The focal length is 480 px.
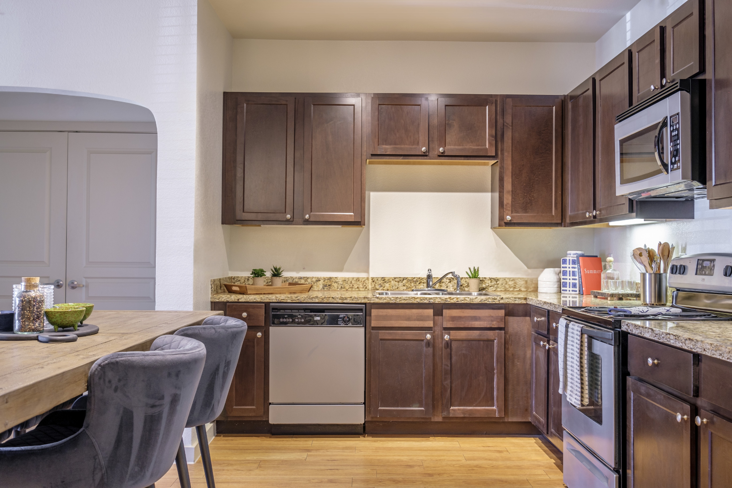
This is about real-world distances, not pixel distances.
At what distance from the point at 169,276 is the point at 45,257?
1.66 metres

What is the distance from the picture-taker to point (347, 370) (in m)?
3.03

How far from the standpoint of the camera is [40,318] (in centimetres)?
155

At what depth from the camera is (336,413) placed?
9.96ft

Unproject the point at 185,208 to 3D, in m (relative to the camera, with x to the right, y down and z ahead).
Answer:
(-1.06, -0.21, 2.82)

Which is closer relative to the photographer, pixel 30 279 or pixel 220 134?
pixel 30 279

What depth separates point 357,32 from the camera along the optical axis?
11.5ft

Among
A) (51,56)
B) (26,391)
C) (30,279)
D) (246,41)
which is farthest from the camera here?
(246,41)

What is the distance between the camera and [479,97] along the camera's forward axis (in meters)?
3.32

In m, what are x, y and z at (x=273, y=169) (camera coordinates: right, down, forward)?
(-0.64, -0.52, 3.33)

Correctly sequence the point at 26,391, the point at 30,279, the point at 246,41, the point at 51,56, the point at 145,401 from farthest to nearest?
the point at 246,41, the point at 51,56, the point at 30,279, the point at 145,401, the point at 26,391

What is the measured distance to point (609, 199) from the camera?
2670 millimetres

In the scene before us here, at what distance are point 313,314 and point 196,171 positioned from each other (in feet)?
3.68

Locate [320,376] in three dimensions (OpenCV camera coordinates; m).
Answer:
(-0.28, 0.84, 3.03)

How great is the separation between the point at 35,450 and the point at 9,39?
2.80 m

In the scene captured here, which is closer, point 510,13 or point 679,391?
point 679,391

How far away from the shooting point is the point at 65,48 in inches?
112

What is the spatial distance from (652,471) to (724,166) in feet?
3.73

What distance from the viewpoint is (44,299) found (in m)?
1.58

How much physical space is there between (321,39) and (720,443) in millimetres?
3385

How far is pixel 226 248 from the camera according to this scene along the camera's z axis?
11.6 ft

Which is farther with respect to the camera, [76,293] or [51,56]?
[76,293]

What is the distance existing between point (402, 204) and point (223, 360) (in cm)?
216
